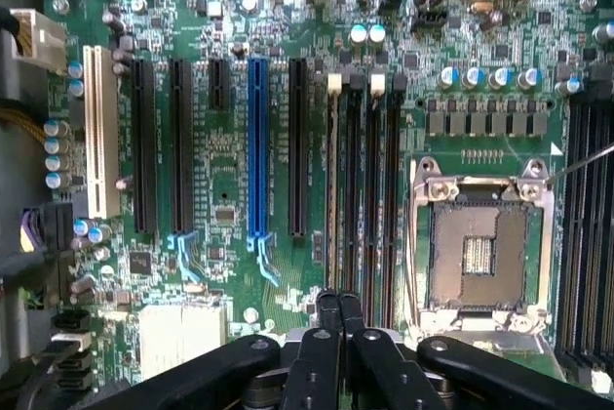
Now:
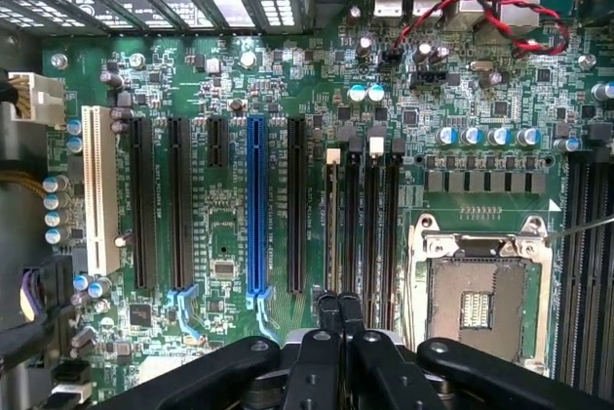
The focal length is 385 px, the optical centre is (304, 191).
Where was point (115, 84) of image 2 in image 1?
[117, 27]
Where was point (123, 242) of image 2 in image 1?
[123, 185]
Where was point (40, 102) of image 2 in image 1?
[41, 41]
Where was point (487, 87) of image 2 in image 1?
[488, 29]
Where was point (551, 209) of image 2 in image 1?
[552, 153]
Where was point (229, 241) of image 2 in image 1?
[230, 187]
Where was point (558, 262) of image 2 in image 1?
[561, 206]
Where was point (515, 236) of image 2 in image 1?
[516, 179]
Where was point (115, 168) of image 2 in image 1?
[116, 112]
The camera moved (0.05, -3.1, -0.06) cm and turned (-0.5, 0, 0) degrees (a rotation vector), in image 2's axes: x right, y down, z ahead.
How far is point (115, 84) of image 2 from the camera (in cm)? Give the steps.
Match in image 1: (117, 27)
Lens distortion: small
Corrected for the turn = (117, 27) rotated by (0.5, 0, 0) degrees = (116, 23)
Disparity in y = 23 − 84 = -61 px
Pixels from centre = 23 − 191 = -168 px
Depth = (focal length × move down − pixels from centre × move ahead) / disparity = (385 × (-3.1) − (-168) × (-0.06)) / (-61) = (-1193.5 − 10.08) / (-61) = -1203.58 / (-61) = 19.7 cm
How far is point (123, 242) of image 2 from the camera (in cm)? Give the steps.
Match in image 1: (123, 185)
Lens distortion: small
Corrected for the turn = (123, 185) rotated by (0.5, 0, 0) degrees = (123, 182)
Disparity in y = 182 − 242 = -60 px
Pixels from centre = 182 − 191 = -9 px
Depth = (focal length × move down − pixels from centre × move ahead) / disparity = (385 × (-3.1) − (-9) × (-0.06)) / (-60) = (-1193.5 − 0.54) / (-60) = -1194.04 / (-60) = 19.9 cm
